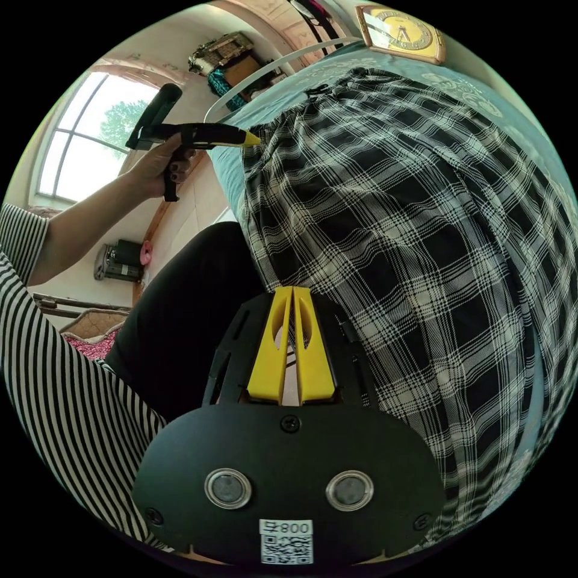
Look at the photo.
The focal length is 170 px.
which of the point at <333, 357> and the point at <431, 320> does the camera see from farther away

The point at <431, 320>.

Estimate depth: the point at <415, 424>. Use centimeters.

~10.7 centimetres.

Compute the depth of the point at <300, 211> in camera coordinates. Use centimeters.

~18.7 centimetres.

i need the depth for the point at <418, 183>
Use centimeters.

~12.6 centimetres.

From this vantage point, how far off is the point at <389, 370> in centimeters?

~13.0 centimetres.

